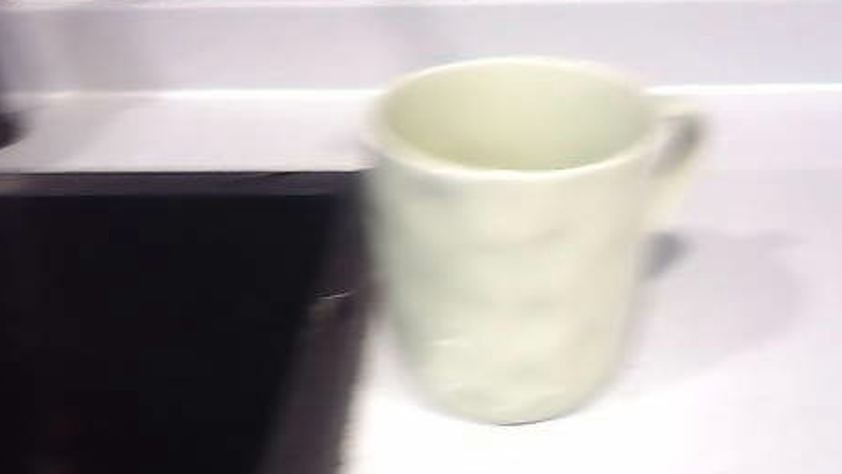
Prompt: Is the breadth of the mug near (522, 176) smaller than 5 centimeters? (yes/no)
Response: No.

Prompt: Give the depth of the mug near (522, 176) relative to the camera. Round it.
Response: 22 centimeters.

